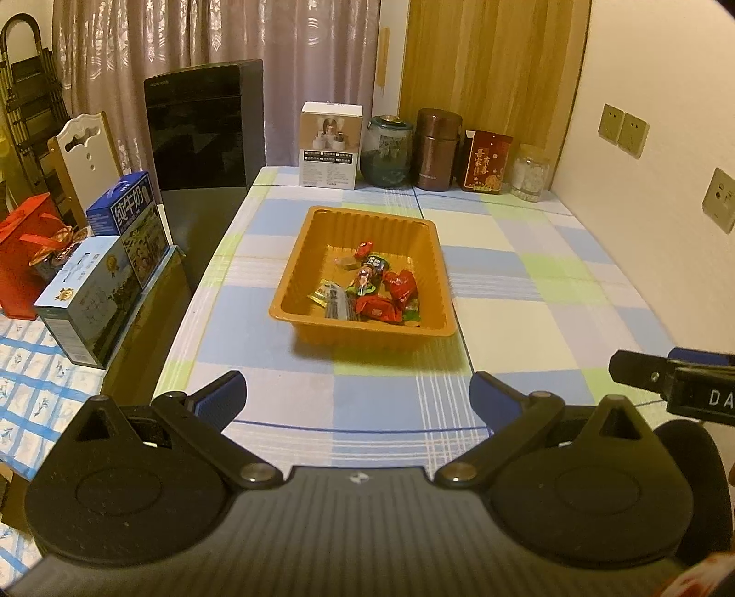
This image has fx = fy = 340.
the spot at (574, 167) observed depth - 0.780 metres
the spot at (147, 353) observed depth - 0.848 metres
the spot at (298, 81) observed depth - 1.412 metres
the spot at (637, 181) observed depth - 0.543 metres
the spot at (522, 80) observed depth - 0.699 metres
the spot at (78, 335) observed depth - 0.554 metres
